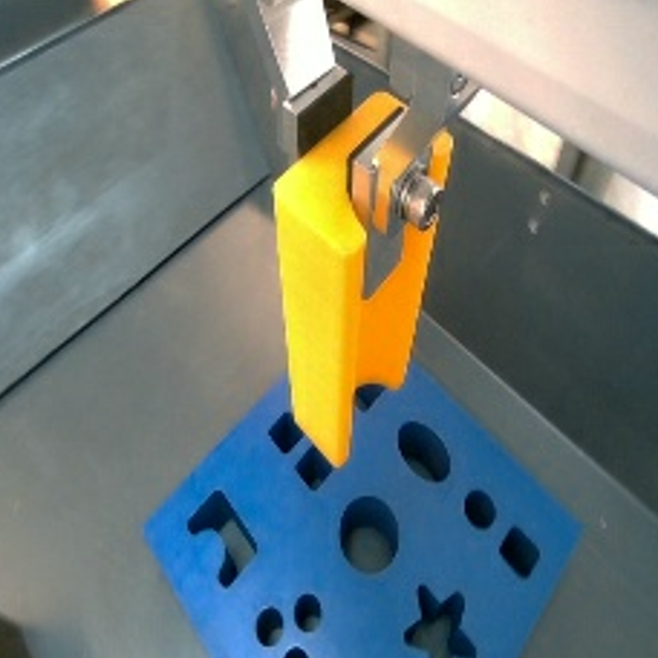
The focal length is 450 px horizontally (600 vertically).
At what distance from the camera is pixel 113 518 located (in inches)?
15.15

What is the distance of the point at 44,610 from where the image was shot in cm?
35.1

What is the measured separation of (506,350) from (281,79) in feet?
1.18

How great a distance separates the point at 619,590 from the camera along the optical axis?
1.136ft

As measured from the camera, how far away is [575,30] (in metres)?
0.06

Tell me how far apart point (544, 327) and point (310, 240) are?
0.33m

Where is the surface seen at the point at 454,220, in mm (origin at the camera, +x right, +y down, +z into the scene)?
(116, -75, 418)

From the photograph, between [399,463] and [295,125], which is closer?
[295,125]

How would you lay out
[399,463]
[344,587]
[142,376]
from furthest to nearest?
1. [142,376]
2. [399,463]
3. [344,587]

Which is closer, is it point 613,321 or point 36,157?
point 613,321

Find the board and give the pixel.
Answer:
(509,561)

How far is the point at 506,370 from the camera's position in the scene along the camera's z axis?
0.43m

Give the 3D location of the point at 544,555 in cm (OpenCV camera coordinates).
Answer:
(14.9, 11.8, 31.2)

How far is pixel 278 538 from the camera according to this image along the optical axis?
0.32 metres

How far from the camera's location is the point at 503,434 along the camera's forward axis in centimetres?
41.2

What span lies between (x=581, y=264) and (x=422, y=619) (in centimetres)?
23.6

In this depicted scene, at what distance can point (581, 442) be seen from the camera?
39.9 centimetres

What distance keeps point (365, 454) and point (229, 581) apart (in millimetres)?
126
